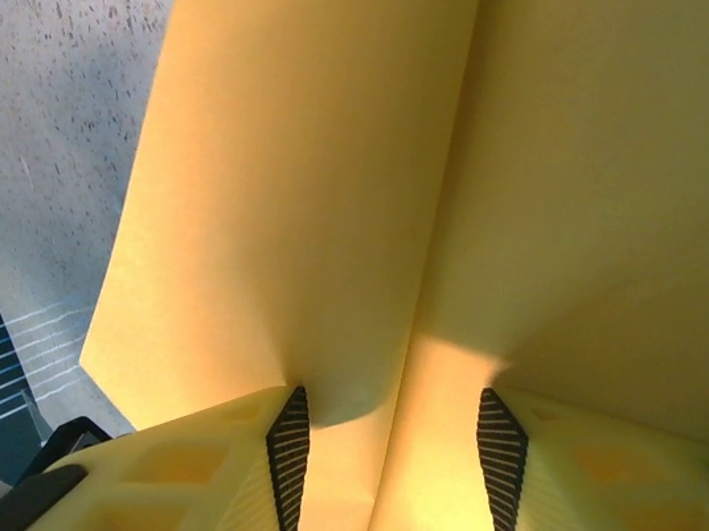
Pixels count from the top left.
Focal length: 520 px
> Describe the move, relative to the hand, that would put the fingertips at the paper sheet at [307, 161]. [cm] Roughly is fine. Write numbers in words.
left two centimetres, up four centimetres, forward two centimetres
